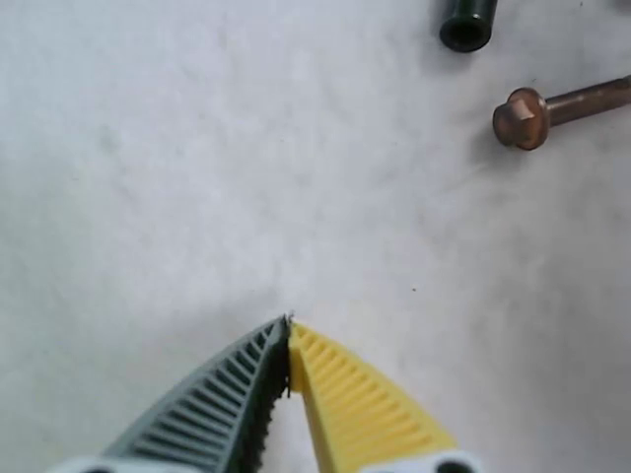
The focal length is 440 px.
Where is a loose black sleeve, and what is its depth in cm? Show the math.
Position in the image: (466, 22)
Edges: (441, 26), (492, 26)
Size in the image = 492 − 441 = 51 px
Physical size ≈ 1.8 cm
Distance = focal length × physical size ÷ size in the image = 440 × 1.8 ÷ 51 = 15.5 cm
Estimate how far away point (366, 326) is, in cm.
14.5
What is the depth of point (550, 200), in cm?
15.3
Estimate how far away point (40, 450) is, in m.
0.14
